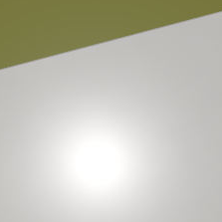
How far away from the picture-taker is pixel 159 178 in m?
0.186

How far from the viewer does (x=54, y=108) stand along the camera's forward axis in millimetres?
202

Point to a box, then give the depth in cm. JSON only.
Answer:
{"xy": [216, 186], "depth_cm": 18.1}

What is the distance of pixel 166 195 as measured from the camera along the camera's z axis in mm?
185

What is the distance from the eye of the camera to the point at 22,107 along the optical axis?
0.672 feet
